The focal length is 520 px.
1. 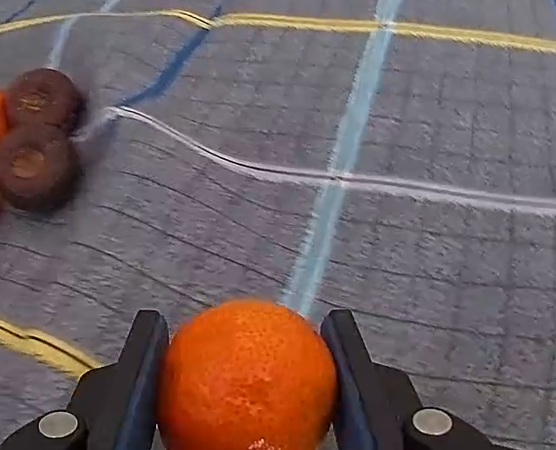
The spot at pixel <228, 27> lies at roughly 289 mm from the camera.
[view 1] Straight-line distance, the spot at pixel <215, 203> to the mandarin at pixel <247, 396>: 119 mm.
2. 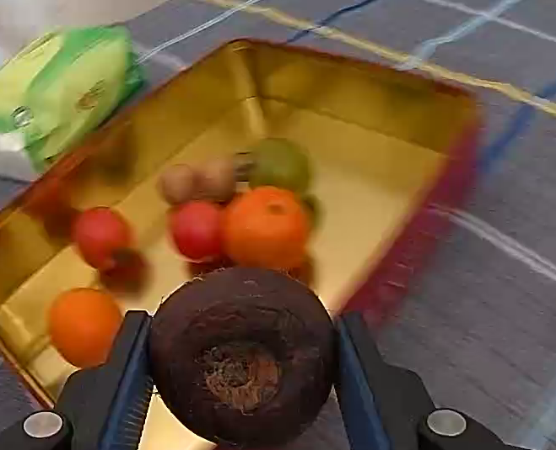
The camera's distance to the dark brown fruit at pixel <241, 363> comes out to 105 mm.
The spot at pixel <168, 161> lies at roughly 329 mm from the camera.
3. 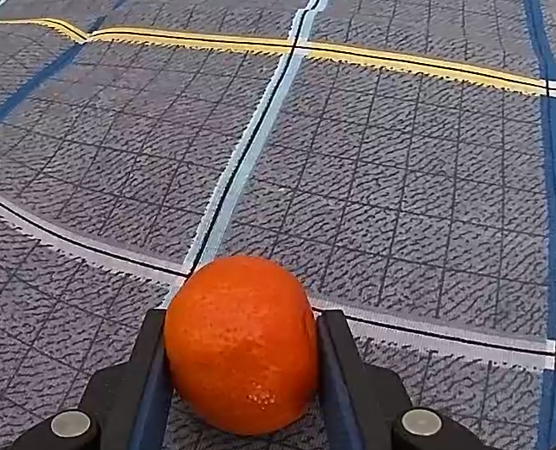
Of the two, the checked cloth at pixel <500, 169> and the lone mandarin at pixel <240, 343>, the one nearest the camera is the lone mandarin.
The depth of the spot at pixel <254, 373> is 98 mm.
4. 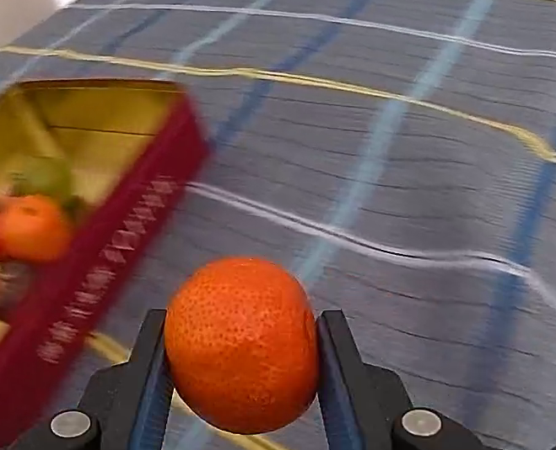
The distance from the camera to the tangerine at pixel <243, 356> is 97 mm.
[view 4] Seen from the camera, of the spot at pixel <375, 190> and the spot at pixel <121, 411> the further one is the spot at pixel <375, 190>.
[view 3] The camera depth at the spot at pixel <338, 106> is 183 mm.
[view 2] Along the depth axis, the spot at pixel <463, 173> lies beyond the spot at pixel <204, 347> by 140 mm.
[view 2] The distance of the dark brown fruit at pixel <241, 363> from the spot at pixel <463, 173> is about 179 mm.
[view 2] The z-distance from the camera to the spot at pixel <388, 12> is 431 mm.
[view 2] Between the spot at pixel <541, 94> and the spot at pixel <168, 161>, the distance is 257 mm.
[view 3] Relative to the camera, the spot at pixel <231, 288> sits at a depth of 105 mm.
